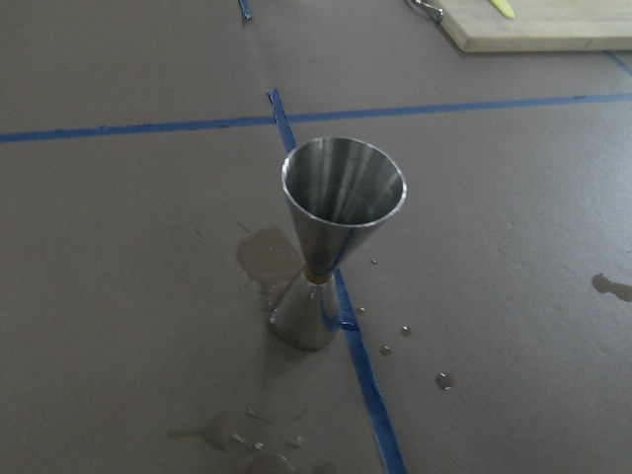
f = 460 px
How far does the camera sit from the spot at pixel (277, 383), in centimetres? about 24.2 centimetres
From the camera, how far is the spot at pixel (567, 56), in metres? about 0.501 metres
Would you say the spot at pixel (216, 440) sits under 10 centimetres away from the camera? nope
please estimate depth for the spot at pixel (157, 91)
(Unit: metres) about 0.373 metres
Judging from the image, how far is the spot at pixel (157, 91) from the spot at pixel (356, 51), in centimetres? about 19.5 centimetres
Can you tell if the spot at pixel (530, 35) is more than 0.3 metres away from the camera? yep
